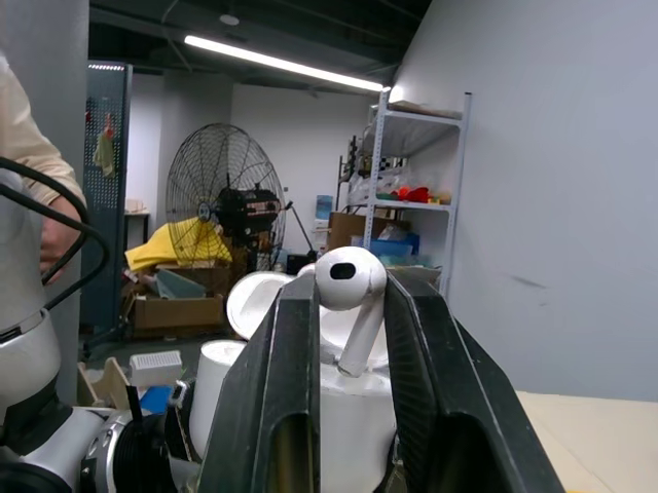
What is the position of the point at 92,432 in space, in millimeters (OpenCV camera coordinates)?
(-170, 137, 294)

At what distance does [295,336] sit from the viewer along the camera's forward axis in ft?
0.227

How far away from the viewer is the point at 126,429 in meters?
0.293

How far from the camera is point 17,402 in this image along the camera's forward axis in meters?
0.243

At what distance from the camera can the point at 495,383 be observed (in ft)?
0.205

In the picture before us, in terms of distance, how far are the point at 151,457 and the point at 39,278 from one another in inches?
5.66

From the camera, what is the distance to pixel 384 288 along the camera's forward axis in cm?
9.7

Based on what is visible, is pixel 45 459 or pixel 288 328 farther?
pixel 45 459

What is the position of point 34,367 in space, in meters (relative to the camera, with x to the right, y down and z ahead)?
(-0.177, 0.074, 0.244)

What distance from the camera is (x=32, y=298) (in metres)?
0.242

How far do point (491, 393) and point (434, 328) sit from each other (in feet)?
0.045

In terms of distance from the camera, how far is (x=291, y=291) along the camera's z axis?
0.273ft

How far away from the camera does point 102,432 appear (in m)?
0.291

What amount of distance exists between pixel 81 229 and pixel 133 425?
0.480ft

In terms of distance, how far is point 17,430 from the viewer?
25.2 cm

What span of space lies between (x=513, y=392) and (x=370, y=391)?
0.196ft

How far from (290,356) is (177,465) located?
0.277 m

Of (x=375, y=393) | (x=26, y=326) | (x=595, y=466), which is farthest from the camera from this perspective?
(x=595, y=466)

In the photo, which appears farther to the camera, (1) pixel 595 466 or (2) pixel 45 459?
(1) pixel 595 466

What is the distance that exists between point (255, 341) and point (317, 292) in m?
0.024

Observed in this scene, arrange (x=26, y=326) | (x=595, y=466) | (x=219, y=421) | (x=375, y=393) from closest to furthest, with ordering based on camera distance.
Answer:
(x=219, y=421) → (x=375, y=393) → (x=26, y=326) → (x=595, y=466)

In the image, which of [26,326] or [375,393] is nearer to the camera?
[375,393]

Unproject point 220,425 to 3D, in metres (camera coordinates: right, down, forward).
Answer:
(-0.015, 0.026, 0.059)
